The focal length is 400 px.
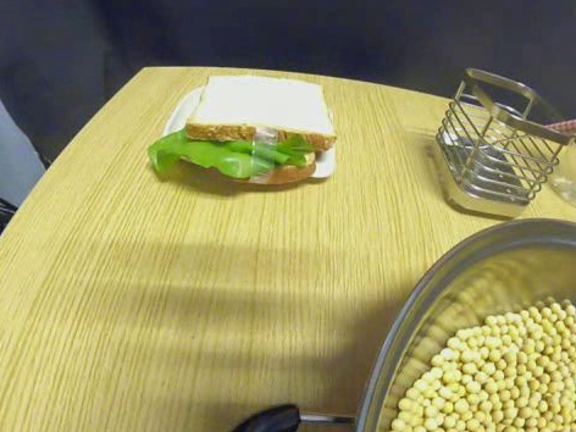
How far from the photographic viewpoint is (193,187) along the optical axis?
0.255 metres

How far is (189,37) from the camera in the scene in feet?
1.551

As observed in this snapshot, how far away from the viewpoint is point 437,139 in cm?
30.3

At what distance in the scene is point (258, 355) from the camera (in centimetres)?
16.8

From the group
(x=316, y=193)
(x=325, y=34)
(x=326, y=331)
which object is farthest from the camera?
(x=325, y=34)

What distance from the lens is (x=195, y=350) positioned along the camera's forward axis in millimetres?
166

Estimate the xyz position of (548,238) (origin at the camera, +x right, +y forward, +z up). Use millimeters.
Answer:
(123, 155, -7)

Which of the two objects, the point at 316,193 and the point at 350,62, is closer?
the point at 316,193

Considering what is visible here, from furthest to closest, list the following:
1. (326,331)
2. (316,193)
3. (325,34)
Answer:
(325,34) > (316,193) > (326,331)

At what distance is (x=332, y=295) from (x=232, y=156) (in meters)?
0.108

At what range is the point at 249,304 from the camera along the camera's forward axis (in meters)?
0.189

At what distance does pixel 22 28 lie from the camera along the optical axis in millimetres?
381

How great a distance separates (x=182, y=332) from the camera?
0.172 metres

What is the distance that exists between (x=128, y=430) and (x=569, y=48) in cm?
64.4

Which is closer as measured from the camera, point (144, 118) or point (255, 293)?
point (255, 293)

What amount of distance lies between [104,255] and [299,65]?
0.403 meters

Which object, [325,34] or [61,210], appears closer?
[61,210]

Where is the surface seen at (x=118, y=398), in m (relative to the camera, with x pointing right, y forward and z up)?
(-0.076, 0.142, -0.088)

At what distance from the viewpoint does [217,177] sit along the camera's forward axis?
266mm

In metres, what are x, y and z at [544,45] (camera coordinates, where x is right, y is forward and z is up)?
(0.339, 0.398, 0.281)

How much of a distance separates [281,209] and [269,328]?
0.309 ft

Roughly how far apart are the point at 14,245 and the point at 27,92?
394 millimetres

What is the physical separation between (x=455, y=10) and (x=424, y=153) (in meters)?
0.263
